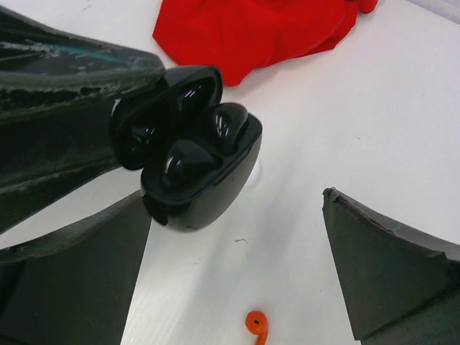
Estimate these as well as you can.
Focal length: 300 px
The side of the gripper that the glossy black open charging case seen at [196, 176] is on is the left.
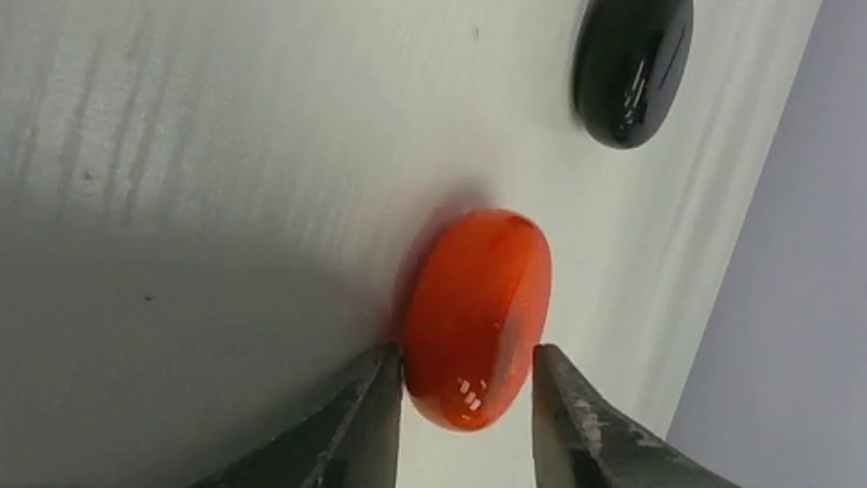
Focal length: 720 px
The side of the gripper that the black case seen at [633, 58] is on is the right.
